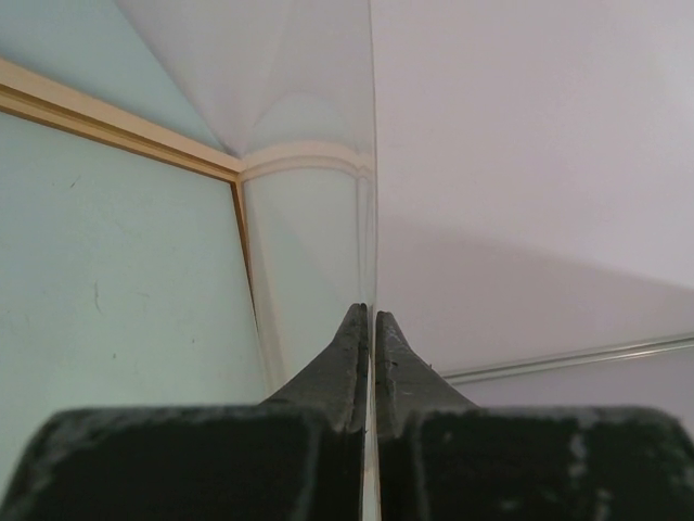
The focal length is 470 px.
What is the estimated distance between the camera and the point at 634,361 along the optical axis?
101.6cm

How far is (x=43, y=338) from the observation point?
266mm

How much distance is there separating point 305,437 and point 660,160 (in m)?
0.629

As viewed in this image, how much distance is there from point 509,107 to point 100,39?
36.3cm

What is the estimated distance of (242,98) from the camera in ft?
1.495

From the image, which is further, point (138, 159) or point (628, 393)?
point (628, 393)

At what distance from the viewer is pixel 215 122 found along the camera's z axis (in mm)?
481

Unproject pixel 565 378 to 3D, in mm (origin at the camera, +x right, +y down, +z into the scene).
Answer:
(513, 276, 1052)

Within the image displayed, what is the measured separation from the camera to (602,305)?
0.839 m

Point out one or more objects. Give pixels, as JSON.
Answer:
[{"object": "thin clear sheet", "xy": [309, 251]}]

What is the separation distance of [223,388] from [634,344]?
0.968 m

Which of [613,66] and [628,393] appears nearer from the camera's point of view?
[613,66]

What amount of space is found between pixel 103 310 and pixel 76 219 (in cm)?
6.0

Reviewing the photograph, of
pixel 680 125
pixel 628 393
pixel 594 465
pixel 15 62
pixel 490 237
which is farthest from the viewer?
pixel 628 393

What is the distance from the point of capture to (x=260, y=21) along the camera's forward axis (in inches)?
15.39

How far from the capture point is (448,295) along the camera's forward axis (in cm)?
79.4

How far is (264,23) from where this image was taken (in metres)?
0.393

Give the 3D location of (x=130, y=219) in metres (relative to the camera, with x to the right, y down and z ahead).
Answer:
(-0.157, -0.030, 0.350)
